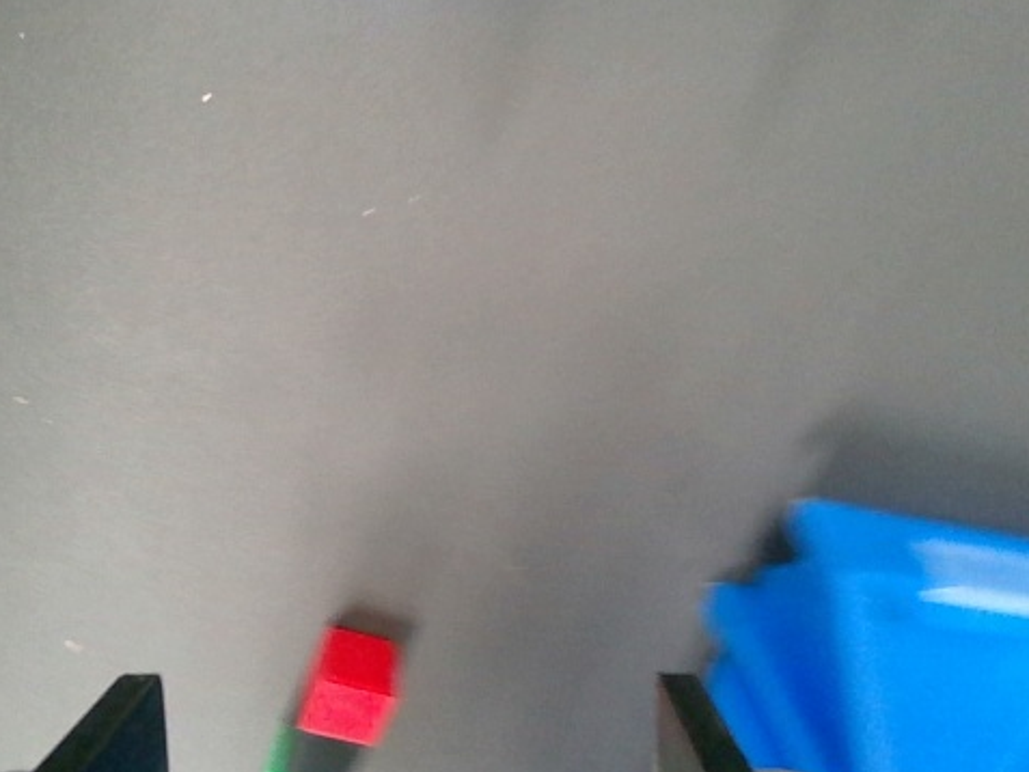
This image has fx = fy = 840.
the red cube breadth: 40 millimetres.
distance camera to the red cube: 371 millimetres.
